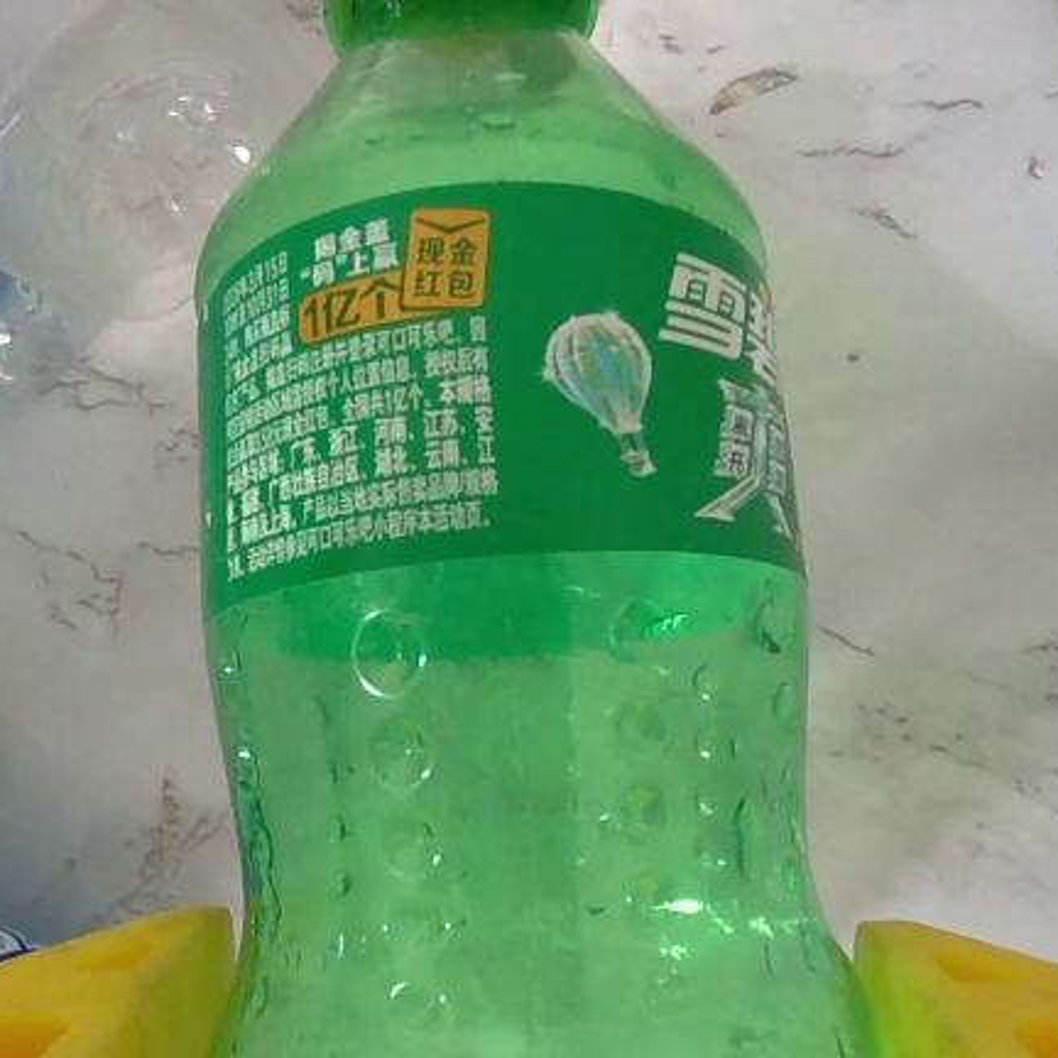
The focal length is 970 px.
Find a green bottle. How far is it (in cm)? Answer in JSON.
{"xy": [505, 738], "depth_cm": 7.4}
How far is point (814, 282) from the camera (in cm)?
16.3
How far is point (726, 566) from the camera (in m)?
0.08
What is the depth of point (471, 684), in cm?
7.5
